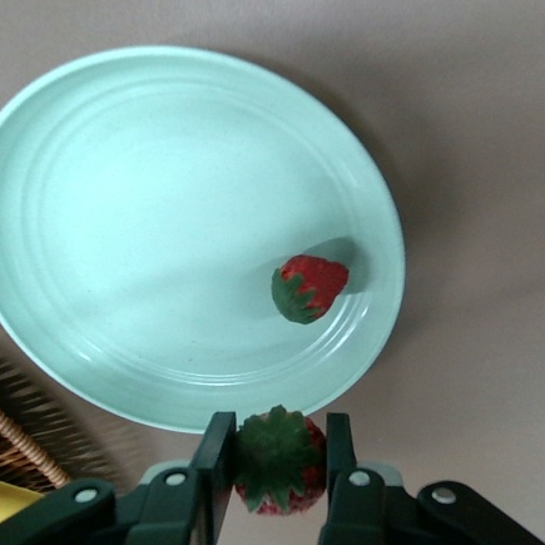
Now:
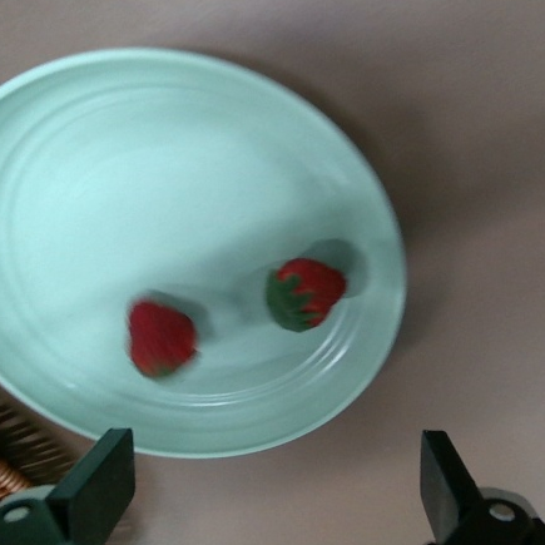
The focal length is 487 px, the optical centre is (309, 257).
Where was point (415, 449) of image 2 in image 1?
[407, 442]
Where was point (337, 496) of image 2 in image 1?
hidden
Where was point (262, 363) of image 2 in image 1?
[266, 349]
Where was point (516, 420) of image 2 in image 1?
[506, 420]
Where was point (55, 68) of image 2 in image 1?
[96, 60]
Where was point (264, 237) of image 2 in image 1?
[276, 228]
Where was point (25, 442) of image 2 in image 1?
[38, 411]
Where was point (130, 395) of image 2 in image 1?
[141, 370]
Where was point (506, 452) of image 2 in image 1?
[495, 451]
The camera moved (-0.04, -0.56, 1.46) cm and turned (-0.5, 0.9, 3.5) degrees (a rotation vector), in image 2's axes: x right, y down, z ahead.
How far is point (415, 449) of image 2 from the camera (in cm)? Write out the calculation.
Same point in image 1: (407, 442)
Lens distortion: small
Without the rotation = (407, 442) rotated by (0.5, -0.9, -3.5) degrees = (410, 431)
Parallax in y = 431 - 449 = -18 px
Pixels from centre = 431 - 257 = 174 px
Depth = (focal length * move down - pixels from centre * move ahead) / parallax = (487 * (-0.56) - 174 * 1.46) / (-18) = (-272.72 - 254.04) / (-18) = -526.76 / (-18) = 29.3 cm
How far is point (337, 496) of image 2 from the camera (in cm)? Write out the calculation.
Same point in image 1: hidden, so can't triangulate
Depth ≈ 31.0 cm
